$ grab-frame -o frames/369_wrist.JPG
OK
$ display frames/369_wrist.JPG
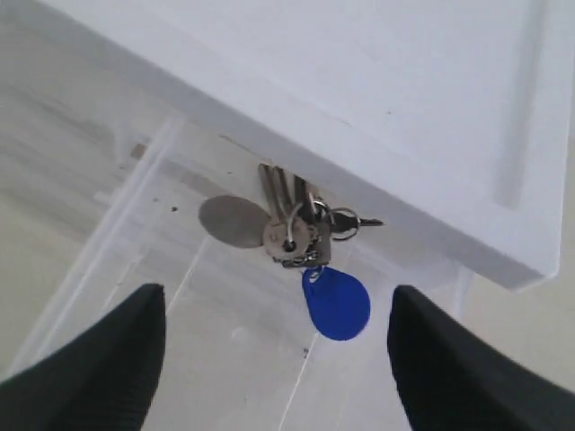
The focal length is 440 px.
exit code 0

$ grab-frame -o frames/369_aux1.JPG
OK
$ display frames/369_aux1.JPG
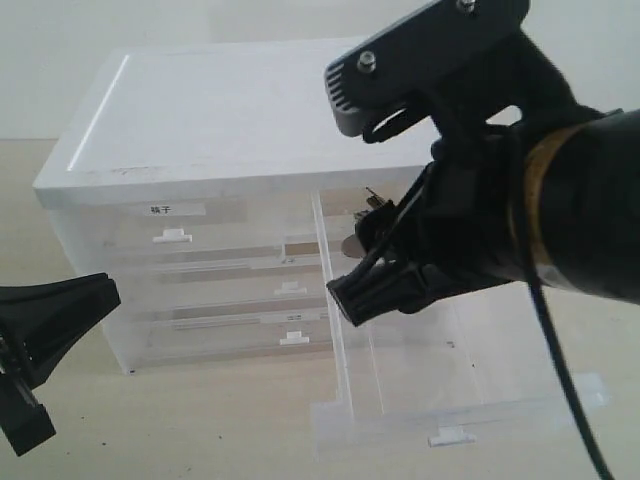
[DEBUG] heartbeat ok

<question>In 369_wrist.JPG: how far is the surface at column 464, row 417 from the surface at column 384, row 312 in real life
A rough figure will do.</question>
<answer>Approx. 31 cm</answer>
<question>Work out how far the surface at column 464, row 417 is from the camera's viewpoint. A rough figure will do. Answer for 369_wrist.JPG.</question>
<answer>Approx. 8 cm</answer>
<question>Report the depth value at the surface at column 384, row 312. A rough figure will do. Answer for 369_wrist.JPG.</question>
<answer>Approx. 38 cm</answer>
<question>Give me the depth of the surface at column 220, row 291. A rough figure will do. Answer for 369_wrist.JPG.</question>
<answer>Approx. 35 cm</answer>
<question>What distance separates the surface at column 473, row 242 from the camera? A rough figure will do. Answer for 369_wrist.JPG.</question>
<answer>Approx. 17 cm</answer>
